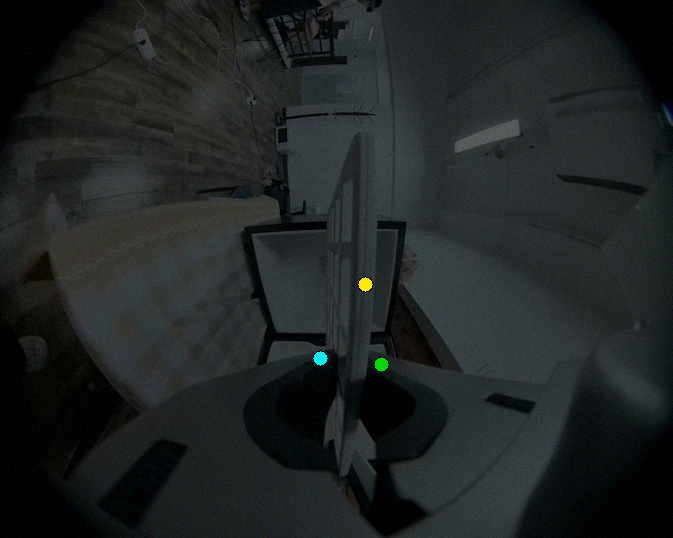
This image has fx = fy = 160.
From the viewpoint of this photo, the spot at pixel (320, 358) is 0.071 m away.
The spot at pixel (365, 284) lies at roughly 0.053 m from the camera.
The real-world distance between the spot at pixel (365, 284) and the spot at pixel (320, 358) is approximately 0.046 m.
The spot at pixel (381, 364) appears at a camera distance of 0.061 m.
